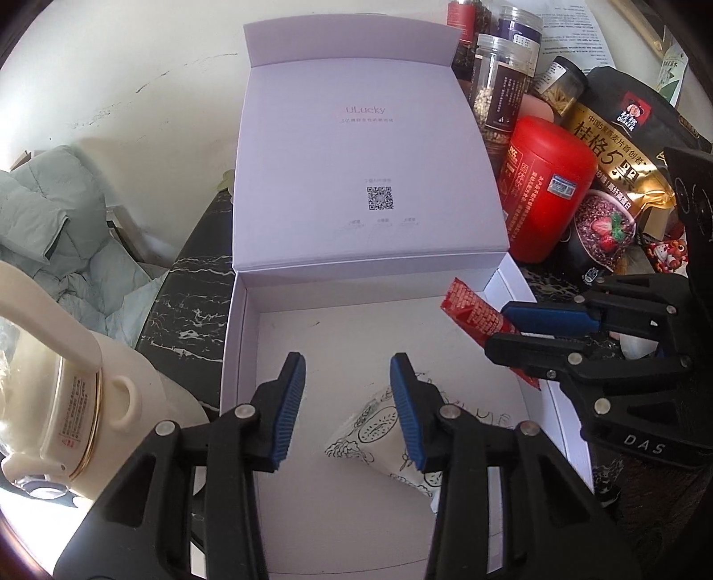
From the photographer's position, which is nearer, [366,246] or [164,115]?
[366,246]

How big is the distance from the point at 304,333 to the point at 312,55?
284mm

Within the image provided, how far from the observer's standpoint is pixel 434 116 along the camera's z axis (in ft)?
0.699

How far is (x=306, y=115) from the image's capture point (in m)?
0.205

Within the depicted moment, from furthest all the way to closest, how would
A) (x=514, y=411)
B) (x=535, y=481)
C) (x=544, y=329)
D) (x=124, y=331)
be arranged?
(x=124, y=331), (x=514, y=411), (x=544, y=329), (x=535, y=481)

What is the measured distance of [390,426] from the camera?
0.141 m

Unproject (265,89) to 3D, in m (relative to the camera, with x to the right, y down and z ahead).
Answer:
(-0.080, -0.191, 0.207)

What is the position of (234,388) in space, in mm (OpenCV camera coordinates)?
(-71, 64, 152)

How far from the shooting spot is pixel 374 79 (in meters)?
0.215

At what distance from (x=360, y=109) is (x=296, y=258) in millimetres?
146

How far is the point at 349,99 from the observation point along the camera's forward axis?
210 millimetres

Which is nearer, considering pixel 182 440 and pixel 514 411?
pixel 182 440

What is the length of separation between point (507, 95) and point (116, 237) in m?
0.920

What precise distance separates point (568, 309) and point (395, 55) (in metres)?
0.292

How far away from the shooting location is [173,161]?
443mm

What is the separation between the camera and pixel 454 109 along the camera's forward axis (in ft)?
0.709

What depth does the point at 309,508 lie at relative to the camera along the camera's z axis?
13.8 cm
